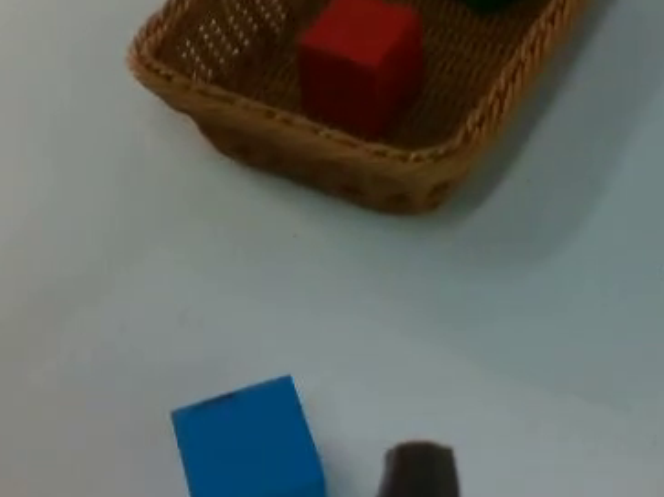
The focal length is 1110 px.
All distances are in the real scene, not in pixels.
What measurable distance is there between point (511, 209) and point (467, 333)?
8.2 cm

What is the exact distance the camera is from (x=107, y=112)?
25.03 inches

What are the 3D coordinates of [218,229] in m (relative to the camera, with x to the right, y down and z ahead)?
(-0.058, -0.010, 0.572)

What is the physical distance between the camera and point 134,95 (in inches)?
25.33

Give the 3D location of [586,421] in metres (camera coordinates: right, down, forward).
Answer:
(0.111, 0.075, 0.485)

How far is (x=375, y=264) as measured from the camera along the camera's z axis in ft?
1.803

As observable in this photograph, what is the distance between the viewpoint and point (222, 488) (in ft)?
1.379

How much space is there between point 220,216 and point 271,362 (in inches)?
3.82

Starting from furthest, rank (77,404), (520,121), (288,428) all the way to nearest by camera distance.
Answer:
(520,121)
(77,404)
(288,428)

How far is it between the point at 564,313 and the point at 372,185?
112 mm

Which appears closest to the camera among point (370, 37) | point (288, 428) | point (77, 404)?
point (288, 428)

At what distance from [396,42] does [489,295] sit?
138mm

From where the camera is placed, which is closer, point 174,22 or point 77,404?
point 77,404

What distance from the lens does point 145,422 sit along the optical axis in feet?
1.641

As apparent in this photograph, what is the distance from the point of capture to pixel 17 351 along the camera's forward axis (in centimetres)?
53.0

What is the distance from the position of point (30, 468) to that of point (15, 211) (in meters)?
0.156

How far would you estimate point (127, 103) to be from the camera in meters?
0.639

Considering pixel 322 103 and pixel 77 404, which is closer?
pixel 77 404

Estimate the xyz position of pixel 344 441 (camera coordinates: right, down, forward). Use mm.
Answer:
(6, 84, 487)

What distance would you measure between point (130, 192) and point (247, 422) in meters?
0.197

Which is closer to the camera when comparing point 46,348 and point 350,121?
point 46,348

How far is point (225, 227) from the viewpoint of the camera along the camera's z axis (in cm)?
57.2

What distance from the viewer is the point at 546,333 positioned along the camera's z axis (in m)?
0.516
